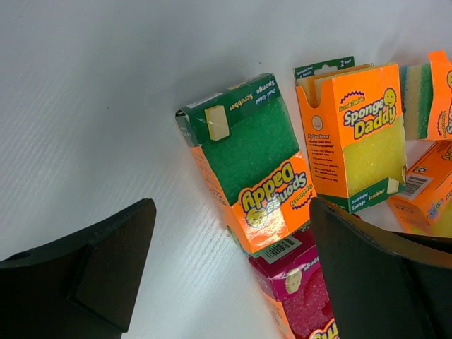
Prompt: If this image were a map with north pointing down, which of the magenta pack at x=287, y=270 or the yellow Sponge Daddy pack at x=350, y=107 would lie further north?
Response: The magenta pack.

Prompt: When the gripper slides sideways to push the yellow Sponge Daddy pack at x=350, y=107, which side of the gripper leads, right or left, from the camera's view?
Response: Right.

